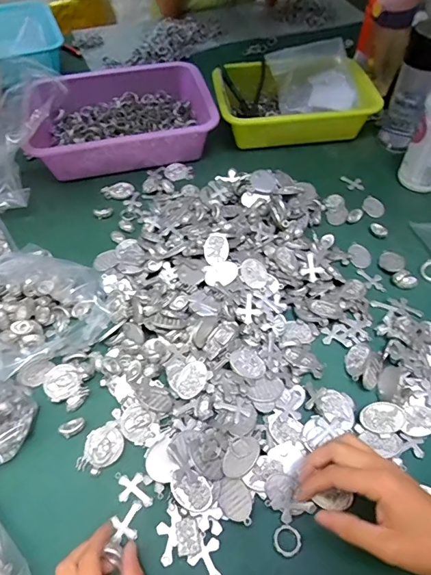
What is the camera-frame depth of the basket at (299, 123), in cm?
71.8
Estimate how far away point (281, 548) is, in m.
0.35
